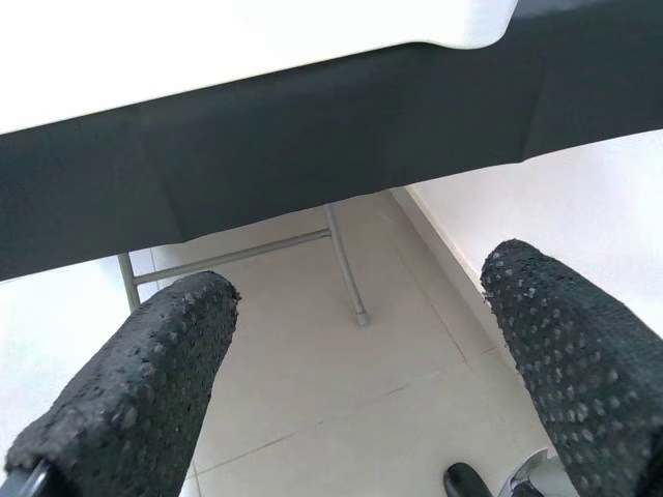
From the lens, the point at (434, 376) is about 0.883 m away.
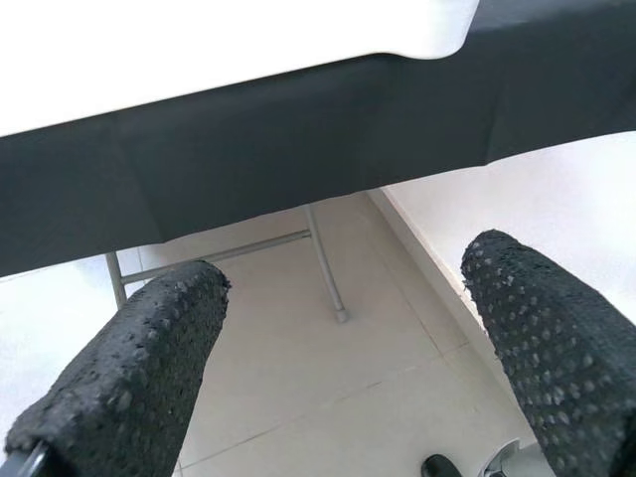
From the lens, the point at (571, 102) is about 0.361 m away.
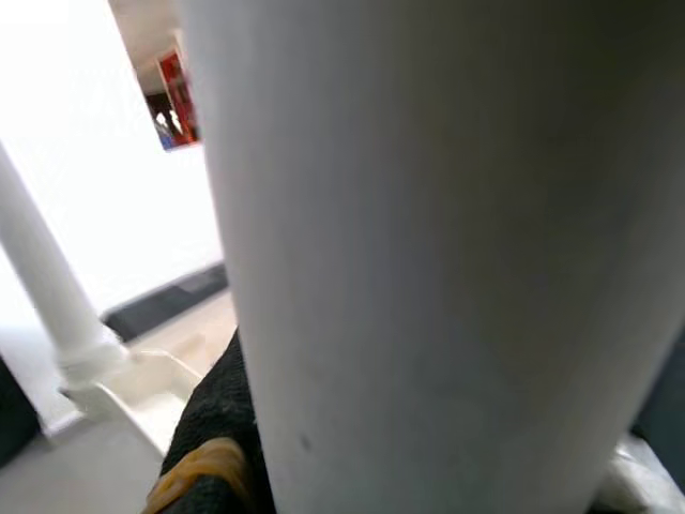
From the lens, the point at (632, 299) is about 0.052 m away.
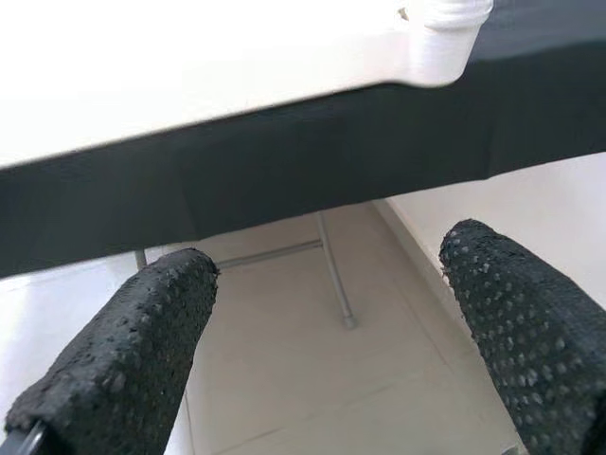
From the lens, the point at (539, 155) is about 0.392 m away.
